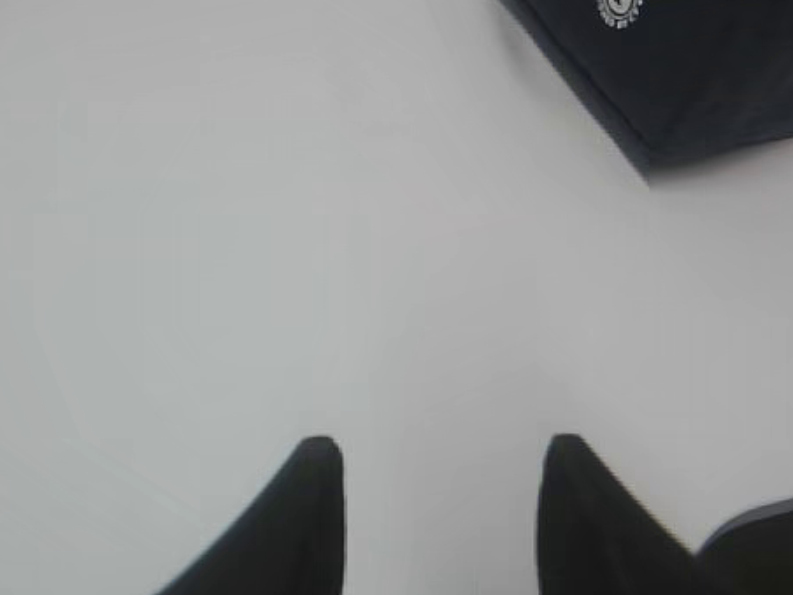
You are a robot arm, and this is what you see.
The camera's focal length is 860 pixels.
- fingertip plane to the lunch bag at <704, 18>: 30.2 centimeters
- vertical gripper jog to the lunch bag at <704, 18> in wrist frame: 4.2 centimeters up
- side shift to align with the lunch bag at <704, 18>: 11.9 centimeters to the right
